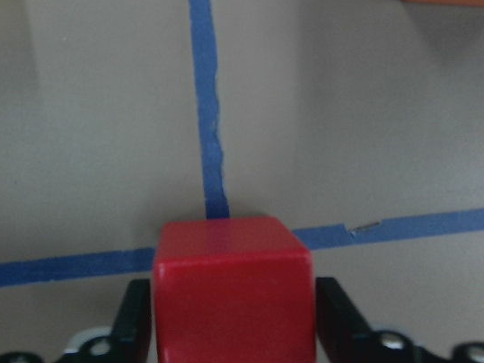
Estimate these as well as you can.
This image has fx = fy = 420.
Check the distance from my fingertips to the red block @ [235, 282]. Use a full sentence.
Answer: Right now, the red block @ [235, 282] is 3.9 cm from the gripper tips.
